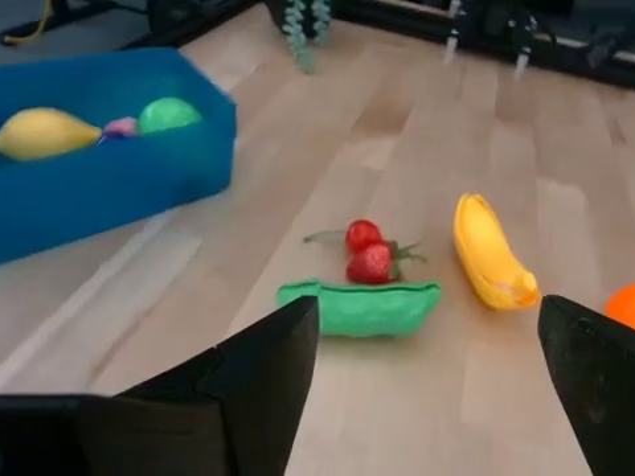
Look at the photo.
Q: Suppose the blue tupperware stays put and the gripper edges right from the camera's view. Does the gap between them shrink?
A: no
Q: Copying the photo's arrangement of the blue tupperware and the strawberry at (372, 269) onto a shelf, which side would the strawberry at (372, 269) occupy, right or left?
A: right
